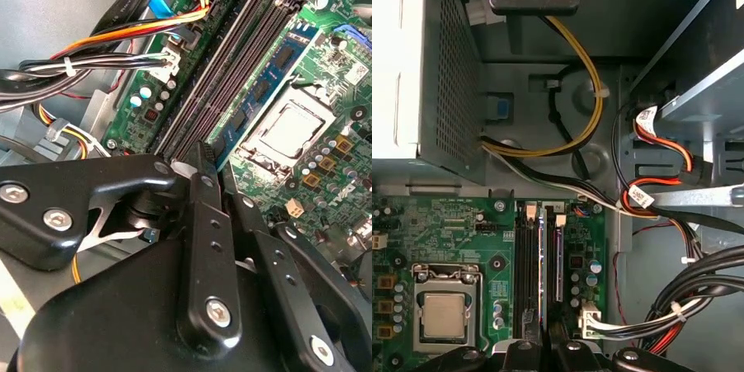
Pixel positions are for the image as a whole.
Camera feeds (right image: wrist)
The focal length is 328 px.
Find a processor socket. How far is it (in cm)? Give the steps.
Position in the image: (446, 316)
Edges: (414, 309), (480, 308)
Apparent size = sqrt((480 - 414)^2 + (309 - 308)^2) = 66 px
Actual size: about 4.8 cm
Distance from the camera = focal length * actual size / apparent size = 328 * 4.8 / 66 = 23.9 cm
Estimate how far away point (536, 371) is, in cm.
8.8
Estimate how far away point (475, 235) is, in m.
0.246
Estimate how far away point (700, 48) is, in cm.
14.6
